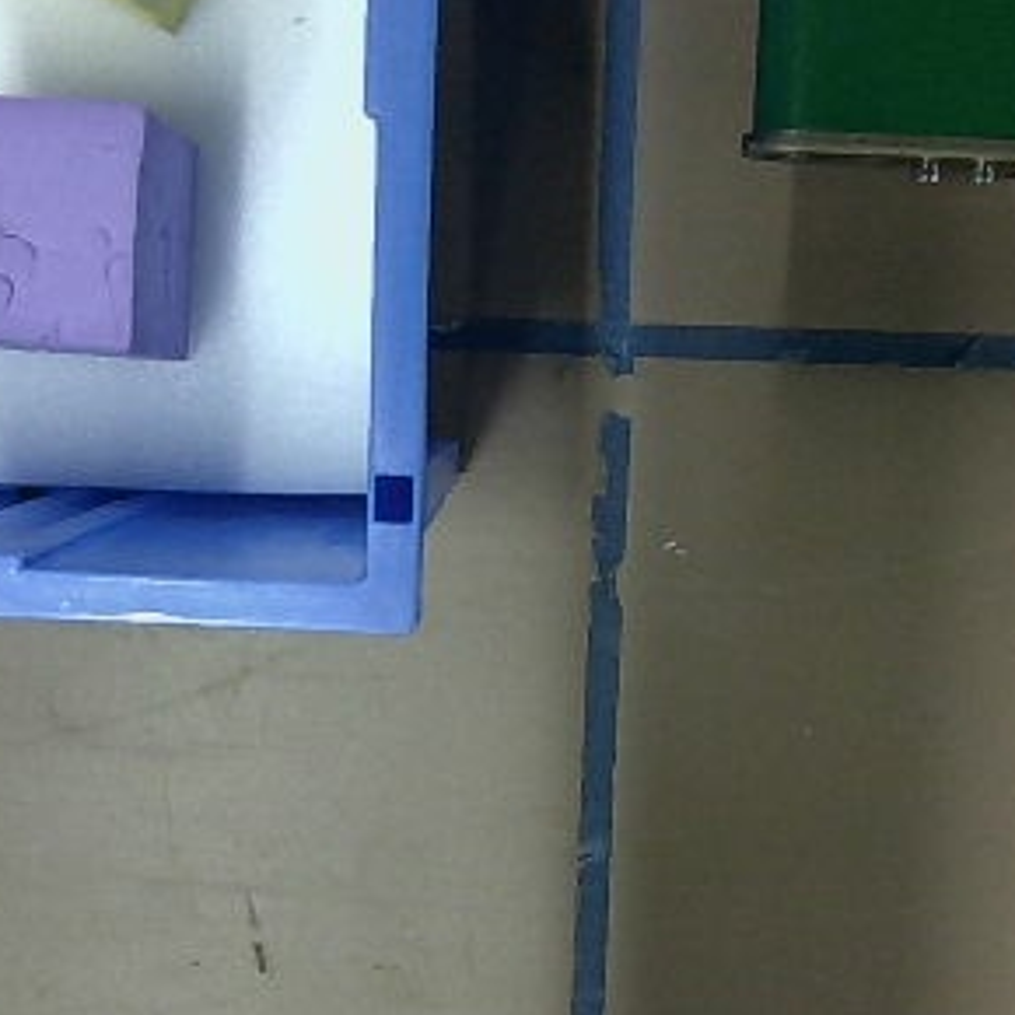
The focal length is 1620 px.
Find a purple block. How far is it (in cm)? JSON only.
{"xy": [43, 215], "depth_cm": 38.5}
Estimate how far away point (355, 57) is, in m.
0.439
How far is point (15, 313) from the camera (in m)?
0.387
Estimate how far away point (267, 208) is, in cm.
44.4
